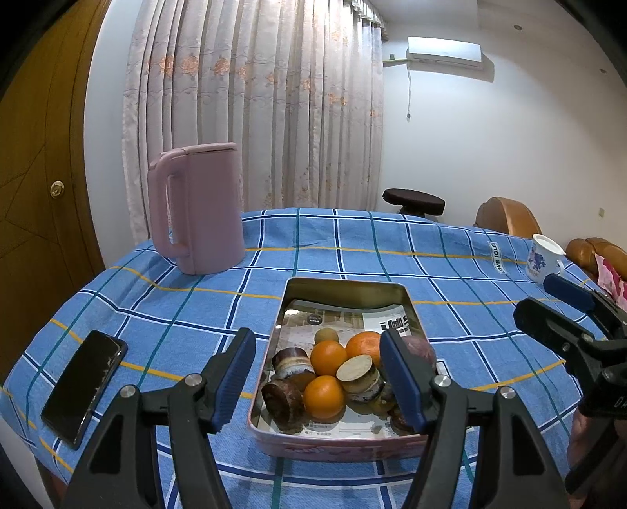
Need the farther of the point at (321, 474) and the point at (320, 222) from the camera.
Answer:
The point at (320, 222).
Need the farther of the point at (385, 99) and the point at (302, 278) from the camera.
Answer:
The point at (385, 99).
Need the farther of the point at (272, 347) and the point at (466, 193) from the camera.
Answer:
The point at (466, 193).
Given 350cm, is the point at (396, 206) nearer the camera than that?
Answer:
Yes.
